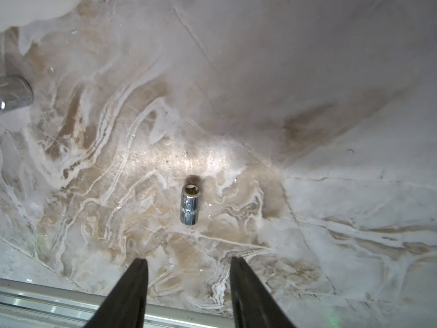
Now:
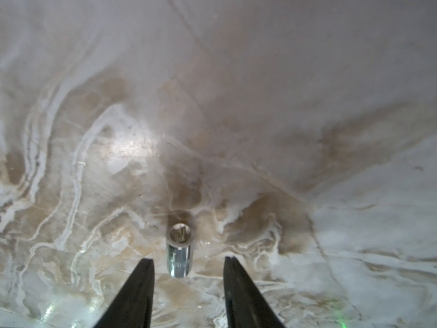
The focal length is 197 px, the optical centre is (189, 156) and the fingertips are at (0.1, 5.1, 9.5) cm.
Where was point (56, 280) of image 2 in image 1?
[93, 235]
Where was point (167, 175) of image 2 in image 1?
[186, 147]
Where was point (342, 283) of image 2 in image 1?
[314, 250]
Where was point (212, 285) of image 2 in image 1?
[212, 247]
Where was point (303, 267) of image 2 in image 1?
[282, 232]
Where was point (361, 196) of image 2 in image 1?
[316, 170]
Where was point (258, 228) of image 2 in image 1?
[247, 193]
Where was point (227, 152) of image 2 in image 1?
[226, 132]
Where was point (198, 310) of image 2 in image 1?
[200, 274]
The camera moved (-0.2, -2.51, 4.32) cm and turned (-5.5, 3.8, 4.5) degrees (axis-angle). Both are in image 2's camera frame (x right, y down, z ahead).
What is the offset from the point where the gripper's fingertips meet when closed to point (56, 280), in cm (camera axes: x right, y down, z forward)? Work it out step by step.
Same point in image 1: (93, 235)
Lens distortion: small
Corrected for the turn = (93, 235) rotated by (5.5, -3.8, -4.5) degrees = (86, 224)
Disparity in y = 224 - 280 = -56 px
Pixels from centre = 224 - 156 = 68 px
Depth = (focal length × move down - pixels from centre × move ahead) / disparity = (197 × (-2.51) - 68 × 4.32) / (-56) = (-494.47 - 293.76) / (-56) = -788.23 / (-56) = 14.1 cm
Right of the camera ≈ -9.5 cm
Down from the camera ≈ 8.4 cm
From the fingertips = (right, down, depth) - fingertips = (-9.5, 8.4, 14.1) - (0.1, 5.1, 9.5) = (-9.6, 3.3, 4.6) cm
If I closed now, would that point be between the fingertips? no
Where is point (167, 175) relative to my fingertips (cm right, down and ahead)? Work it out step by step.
Same point in image 1: (186, 147)
Lens distortion: small
Corrected for the turn = (186, 147) rotated by (5.5, -3.8, -4.5) degrees = (171, 129)
Disparity in y = 129 - 175 = -46 px
Pixels from centre = 129 - 156 = -27 px
Depth = (focal length × move down - pixels from centre × move ahead) / disparity = (197 × (-2.51) - (-27) × 4.32) / (-46) = (-494.47 - (-116.64)) / (-46) = -377.83 / (-46) = 8.2 cm
Right of the camera = (x - centre x) × depth / focal length = (167 - 189) × 8.2 / 197 = -0.9 cm
Down from the camera = (y - centre y) × depth / focal length = (175 - 156) × 8.2 / 197 = 0.8 cm
From the fingertips = (right, down, depth) - fingertips = (-0.9, 0.8, 8.2) - (0.1, 5.1, 9.5) = (-1.0, -4.3, -1.3) cm
If I closed now, would that point be between the fingertips? no
